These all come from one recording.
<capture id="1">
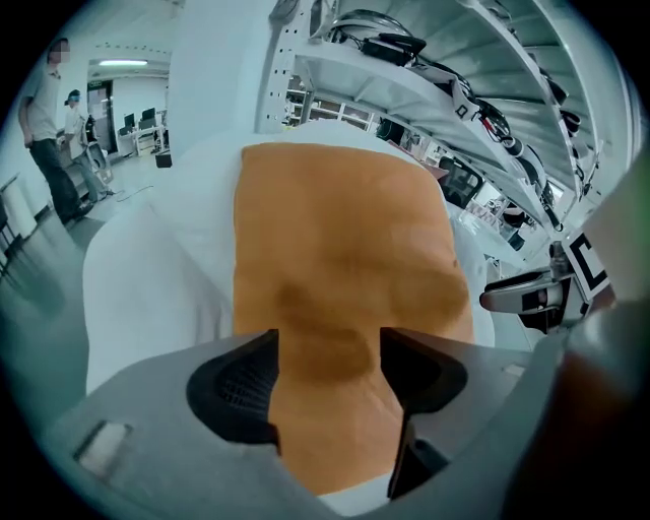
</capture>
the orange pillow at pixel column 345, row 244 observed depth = 161 mm
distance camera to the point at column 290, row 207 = 162 mm
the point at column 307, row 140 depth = 249 mm
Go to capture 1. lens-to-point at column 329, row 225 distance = 161 mm
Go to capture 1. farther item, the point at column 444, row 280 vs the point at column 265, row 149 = the point at column 265, row 149
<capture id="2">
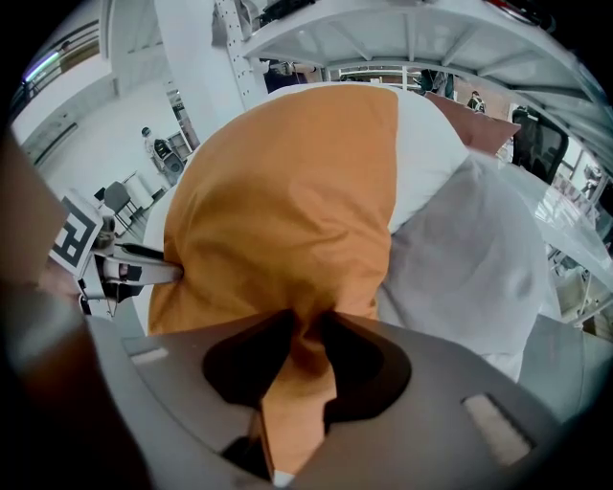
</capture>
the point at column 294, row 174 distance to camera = 103 mm
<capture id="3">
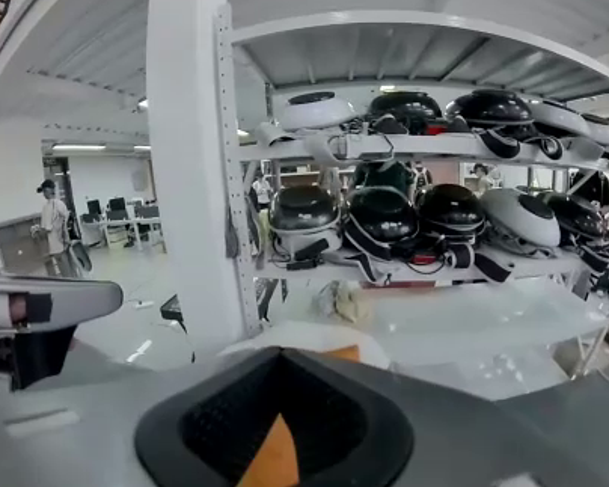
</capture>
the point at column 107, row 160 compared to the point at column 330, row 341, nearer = the point at column 330, row 341
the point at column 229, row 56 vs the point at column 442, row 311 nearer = the point at column 229, row 56
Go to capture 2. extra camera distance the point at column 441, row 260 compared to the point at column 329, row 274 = 33 mm
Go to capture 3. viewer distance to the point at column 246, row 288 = 845 mm
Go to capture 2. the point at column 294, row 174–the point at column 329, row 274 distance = 77 mm
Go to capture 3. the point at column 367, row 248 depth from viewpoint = 797 mm
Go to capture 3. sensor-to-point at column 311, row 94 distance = 748 mm
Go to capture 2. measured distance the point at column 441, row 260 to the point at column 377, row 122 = 164 mm
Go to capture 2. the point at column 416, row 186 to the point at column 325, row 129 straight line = 131 mm
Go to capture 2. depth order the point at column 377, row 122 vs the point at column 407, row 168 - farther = the point at column 407, row 168
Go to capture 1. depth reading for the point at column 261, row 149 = 198 mm
